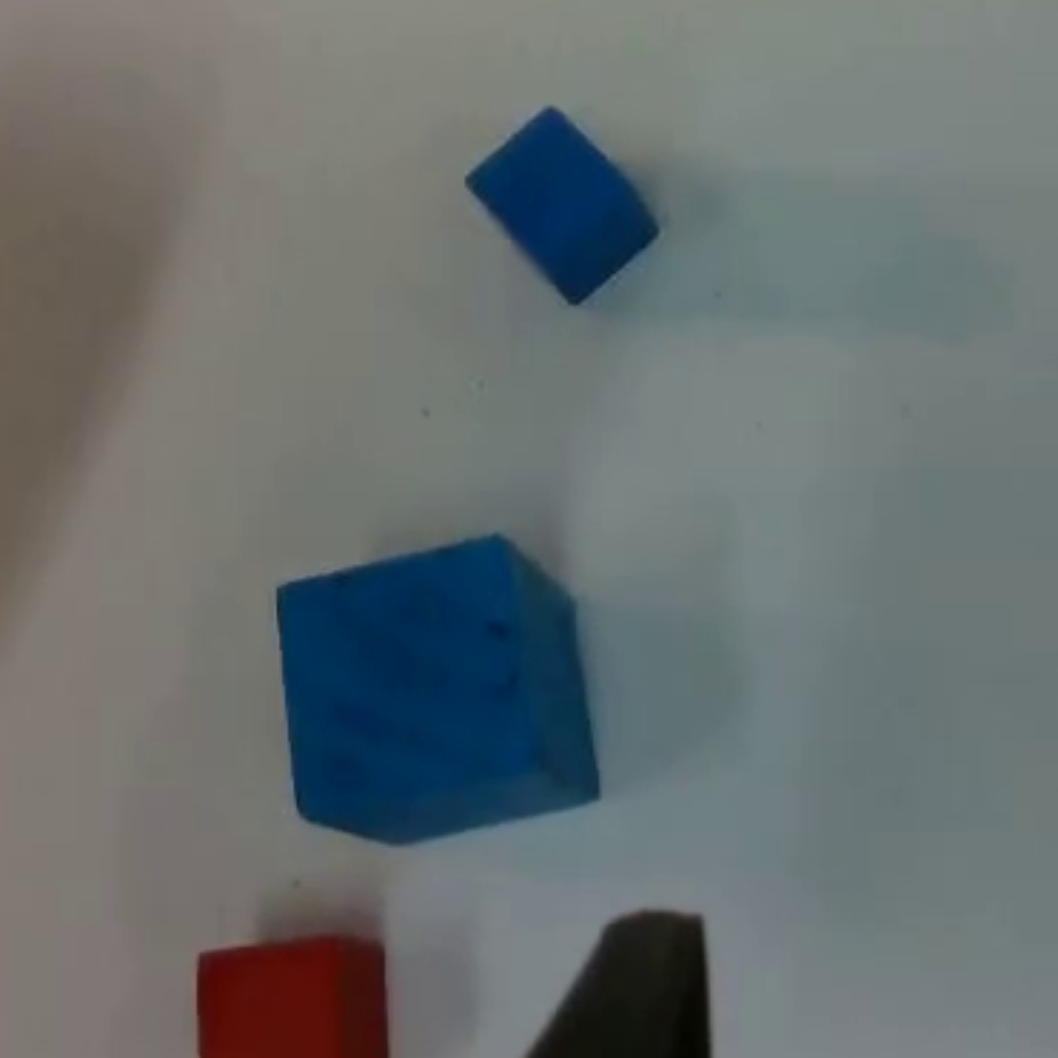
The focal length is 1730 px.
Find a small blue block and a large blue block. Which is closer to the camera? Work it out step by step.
Small blue block: pixel (563, 206), depth ≈ 39.8 cm
Large blue block: pixel (429, 688), depth ≈ 34.6 cm
Depths: 34.6 < 39.8
Closer to the camera: large blue block
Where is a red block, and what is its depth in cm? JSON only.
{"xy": [292, 1016], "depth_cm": 35.2}
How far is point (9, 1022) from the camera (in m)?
0.39
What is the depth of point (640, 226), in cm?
41.3
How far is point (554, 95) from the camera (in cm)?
44.1
